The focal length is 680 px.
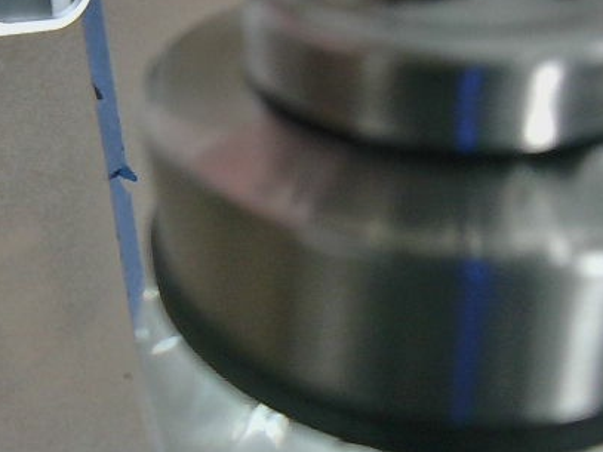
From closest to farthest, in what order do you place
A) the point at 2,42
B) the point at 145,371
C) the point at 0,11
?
the point at 0,11
the point at 2,42
the point at 145,371

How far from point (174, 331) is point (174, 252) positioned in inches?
1.20

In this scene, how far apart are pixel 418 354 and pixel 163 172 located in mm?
119

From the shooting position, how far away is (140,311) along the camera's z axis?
0.932 feet

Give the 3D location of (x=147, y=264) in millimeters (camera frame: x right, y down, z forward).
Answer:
(-63, 16, 286)

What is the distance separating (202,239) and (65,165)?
56 mm

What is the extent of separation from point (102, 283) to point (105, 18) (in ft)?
0.308

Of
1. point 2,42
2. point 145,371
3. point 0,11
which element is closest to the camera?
point 0,11

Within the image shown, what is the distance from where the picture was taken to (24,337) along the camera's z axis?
0.733ft

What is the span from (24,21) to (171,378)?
141 mm

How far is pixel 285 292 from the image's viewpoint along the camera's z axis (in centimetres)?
24.0

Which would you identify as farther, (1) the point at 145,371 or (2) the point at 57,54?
(1) the point at 145,371

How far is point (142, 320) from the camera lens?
0.283m

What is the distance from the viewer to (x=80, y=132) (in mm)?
231

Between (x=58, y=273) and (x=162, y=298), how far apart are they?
0.056 meters

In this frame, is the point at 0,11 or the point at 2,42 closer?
the point at 0,11

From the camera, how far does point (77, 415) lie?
25.1 centimetres

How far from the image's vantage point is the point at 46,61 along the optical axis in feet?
0.698

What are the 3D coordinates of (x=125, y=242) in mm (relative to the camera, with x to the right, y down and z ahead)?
(-66, 6, 260)

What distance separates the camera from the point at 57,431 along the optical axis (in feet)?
0.799

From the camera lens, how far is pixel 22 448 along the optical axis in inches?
9.07

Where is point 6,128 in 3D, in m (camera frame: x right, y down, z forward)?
(-0.087, -0.029, 0.204)
